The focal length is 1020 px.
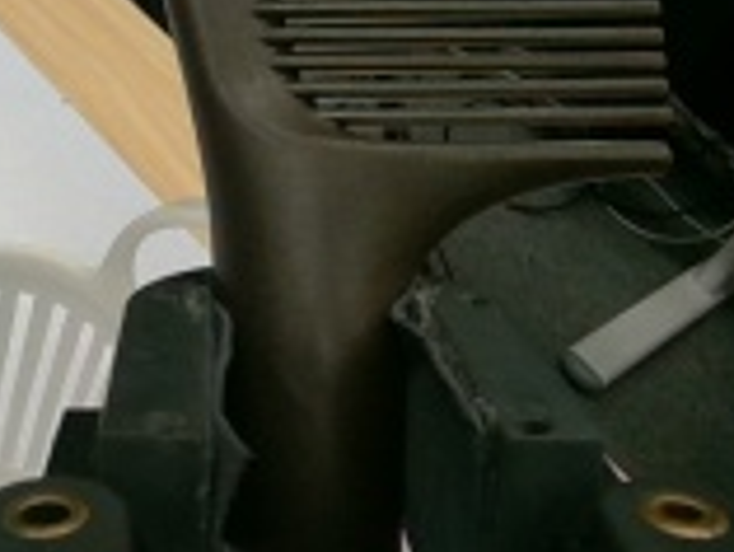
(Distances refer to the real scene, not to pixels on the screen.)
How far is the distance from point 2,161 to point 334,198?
0.314m

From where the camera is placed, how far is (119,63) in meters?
0.450

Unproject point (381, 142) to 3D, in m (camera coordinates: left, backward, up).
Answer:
(-0.001, -0.084, 0.011)

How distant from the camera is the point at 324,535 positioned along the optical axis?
81 millimetres

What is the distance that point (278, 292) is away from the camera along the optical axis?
0.081 meters

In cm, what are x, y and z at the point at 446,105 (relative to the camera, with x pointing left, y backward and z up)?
(-0.6, -8.6, 1.4)

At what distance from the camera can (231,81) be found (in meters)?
0.082

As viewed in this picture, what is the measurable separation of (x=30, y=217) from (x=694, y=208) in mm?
1568

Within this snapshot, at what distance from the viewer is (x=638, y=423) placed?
1391 millimetres

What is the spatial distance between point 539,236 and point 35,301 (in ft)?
4.691

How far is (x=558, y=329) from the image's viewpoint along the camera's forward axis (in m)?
1.479

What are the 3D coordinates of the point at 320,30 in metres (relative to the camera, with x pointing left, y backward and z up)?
(0.004, -0.085, 0.020)

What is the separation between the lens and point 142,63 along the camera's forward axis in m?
0.459

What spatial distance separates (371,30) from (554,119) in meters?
0.017

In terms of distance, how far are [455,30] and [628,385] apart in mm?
1400

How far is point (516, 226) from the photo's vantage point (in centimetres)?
160.3

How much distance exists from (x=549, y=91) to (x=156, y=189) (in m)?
0.318

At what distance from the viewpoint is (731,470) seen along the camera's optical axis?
4.595ft
